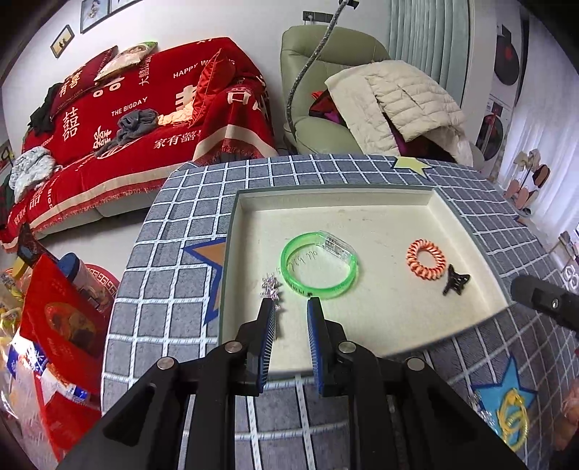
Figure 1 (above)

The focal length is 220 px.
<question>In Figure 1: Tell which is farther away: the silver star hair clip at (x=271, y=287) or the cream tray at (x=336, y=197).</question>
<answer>The cream tray</answer>
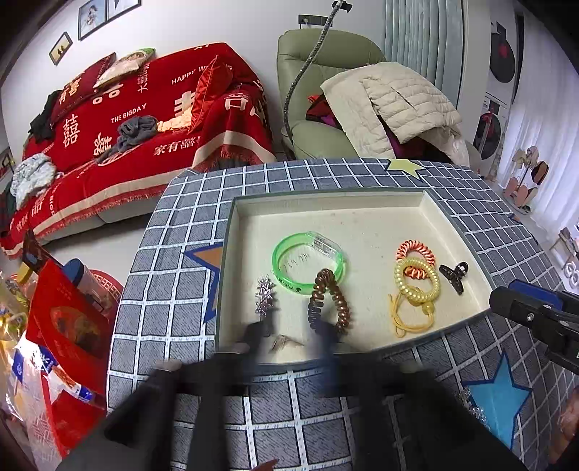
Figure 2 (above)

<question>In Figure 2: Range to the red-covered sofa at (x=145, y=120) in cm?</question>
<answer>95.0 cm</answer>
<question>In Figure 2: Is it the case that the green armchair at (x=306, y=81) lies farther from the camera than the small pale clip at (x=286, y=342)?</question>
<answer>Yes</answer>
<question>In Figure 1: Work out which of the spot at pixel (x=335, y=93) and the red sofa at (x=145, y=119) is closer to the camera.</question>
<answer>The spot at pixel (x=335, y=93)</answer>
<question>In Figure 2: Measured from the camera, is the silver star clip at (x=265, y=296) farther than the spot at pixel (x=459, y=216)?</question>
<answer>No</answer>
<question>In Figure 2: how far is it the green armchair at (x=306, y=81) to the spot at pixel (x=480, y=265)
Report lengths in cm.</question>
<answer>116.3 cm</answer>
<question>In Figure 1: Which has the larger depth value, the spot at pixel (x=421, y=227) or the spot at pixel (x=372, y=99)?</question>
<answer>The spot at pixel (x=372, y=99)</answer>
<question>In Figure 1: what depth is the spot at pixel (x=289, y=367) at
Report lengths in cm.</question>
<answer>16.1 cm</answer>
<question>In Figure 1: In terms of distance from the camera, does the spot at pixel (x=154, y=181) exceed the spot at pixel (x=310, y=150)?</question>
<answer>Yes</answer>
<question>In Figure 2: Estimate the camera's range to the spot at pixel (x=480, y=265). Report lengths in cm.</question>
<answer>19.9 cm</answer>
